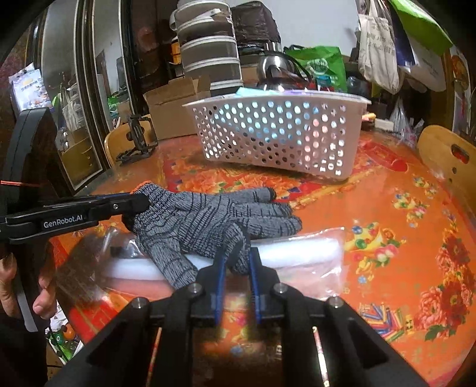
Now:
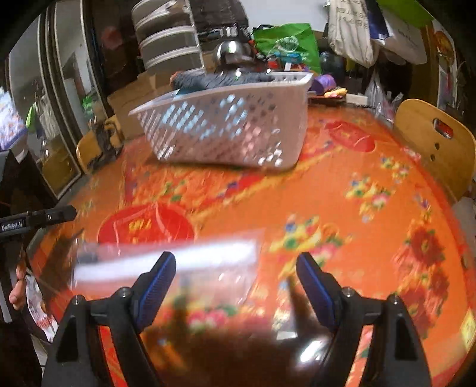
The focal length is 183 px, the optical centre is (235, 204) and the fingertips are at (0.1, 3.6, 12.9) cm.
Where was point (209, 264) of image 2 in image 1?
[297, 260]
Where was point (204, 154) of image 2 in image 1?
[263, 157]
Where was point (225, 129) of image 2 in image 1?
[294, 135]
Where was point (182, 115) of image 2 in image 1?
[249, 114]
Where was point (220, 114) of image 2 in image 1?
[292, 119]
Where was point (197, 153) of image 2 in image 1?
[256, 155]
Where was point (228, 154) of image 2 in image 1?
[291, 160]
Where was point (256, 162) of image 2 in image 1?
[317, 170]
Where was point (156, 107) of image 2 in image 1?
[219, 102]
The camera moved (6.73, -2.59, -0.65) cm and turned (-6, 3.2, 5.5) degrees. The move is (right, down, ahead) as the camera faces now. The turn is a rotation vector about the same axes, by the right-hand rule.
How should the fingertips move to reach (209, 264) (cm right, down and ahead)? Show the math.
In image 1: (297, 260)
Lens distortion: small
Corrected for the turn = (297, 260) rotated by (6, -3.2, -5.5) degrees = (288, 233)
Disparity in x = 288 - 209 = 79 px
Pixels from centre = 288 - 235 = 53 px
Depth = (focal length * move right - pixels from centre * move ahead) / disparity = (183 * 6.73 - 53 * (-0.65)) / 79 = (1231.59 - (-34.45)) / 79 = 1266.04 / 79 = 16.0 cm
Right of the camera ~ -2.4 cm
Down from the camera ~ 5.5 cm
Offset = (right, down, depth) - fingertips = (-2.4, 5.5, 16.0) - (0.1, 3.6, 12.9) = (-2.5, 1.9, 3.1) cm
Would the fingertips close on that exact spot? no
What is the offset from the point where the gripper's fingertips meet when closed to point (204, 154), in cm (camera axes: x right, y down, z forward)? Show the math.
In image 1: (263, 157)
Lens distortion: small
Corrected for the turn = (263, 157) rotated by (6, -3.2, -5.5) degrees = (248, 134)
Disparity in x = 248 - 204 = 44 px
Pixels from centre = 248 - 235 = 13 px
Depth = (focal length * move right - pixels from centre * move ahead) / disparity = (183 * 6.73 - 13 * (-0.65)) / 44 = (1231.59 - (-8.45)) / 44 = 1240.04 / 44 = 28.2 cm
Right of the camera ~ -5.0 cm
Down from the camera ~ -8.1 cm
Offset = (right, down, depth) - fingertips = (-5.0, -8.1, 28.2) - (0.1, 3.6, 12.9) = (-5.1, -11.7, 15.3) cm
Would the fingertips close on that exact spot? no
